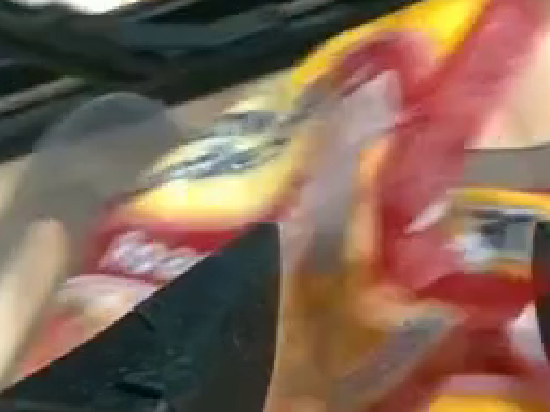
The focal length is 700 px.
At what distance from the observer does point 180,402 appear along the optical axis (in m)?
0.065

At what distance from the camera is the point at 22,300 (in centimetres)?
26.2

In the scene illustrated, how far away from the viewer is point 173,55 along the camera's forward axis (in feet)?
0.912

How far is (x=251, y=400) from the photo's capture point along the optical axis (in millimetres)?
90

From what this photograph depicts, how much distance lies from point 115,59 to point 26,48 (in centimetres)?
3.1

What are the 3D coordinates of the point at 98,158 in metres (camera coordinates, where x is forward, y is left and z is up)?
(0.282, 0.067, 0.019)

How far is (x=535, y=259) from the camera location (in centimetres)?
10.5

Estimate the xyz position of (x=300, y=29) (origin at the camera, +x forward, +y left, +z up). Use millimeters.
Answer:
(283, -11, 72)

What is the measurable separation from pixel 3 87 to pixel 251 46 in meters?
0.118

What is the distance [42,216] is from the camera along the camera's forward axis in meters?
0.285

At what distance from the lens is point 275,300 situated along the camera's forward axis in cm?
10.1

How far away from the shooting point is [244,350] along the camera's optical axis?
0.086 m

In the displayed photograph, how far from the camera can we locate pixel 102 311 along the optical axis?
0.147 meters

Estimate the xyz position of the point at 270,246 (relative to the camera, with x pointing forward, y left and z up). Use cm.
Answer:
(9.9, 0.0, -0.5)
